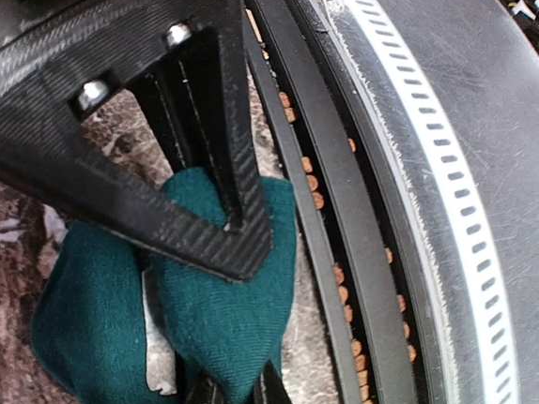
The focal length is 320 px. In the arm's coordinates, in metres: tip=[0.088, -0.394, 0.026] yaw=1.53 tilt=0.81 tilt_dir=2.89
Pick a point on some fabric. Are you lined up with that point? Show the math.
Fabric: at (224, 327)
Where the gripper would land if lowered straight down: (237, 367)
Error right in the image ≈ -0.008 m
Error up in the image ≈ 0.014 m
Image right, in the arm's axes = (cos(yaw), sin(yaw)) = (cos(1.53), sin(1.53)) = (0.041, 0.999)
Image up, in the arm's axes = (-sin(yaw), cos(yaw)) = (-0.999, 0.041)
Move = error right * image right + error up * image up = -0.008 * (0.041, 0.999) + 0.014 * (-0.999, 0.041) = (-0.014, -0.007) m
New position = tip + move = (0.088, -0.394) + (-0.014, -0.007) = (0.074, -0.401) m
Length of the move = sqrt((-0.014)^2 + (-0.007)^2) = 0.016 m
Lined up (within 0.02 m)? 0.016 < 0.02, so yes
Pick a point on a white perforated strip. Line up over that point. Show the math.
White perforated strip: at (469, 222)
Where the gripper would land if lowered straight down: (237, 367)
Error right in the image ≈ 0.138 m
Error up in the image ≈ 0.055 m
Image right, in the arm's axes = (cos(yaw), sin(yaw)) = (cos(1.53), sin(1.53)) = (0.041, 0.999)
Image up, in the arm's axes = (-sin(yaw), cos(yaw)) = (-0.999, 0.041)
Move = error right * image right + error up * image up = 0.138 * (0.041, 0.999) + 0.055 * (-0.999, 0.041) = (-0.049, 0.140) m
New position = tip + move = (0.088, -0.394) + (-0.049, 0.140) = (0.039, -0.254) m
Length of the move = sqrt((-0.049)^2 + 0.140^2) = 0.148 m
Lined up before moving (within 0.02 m)? 0.148 >= 0.02, so no
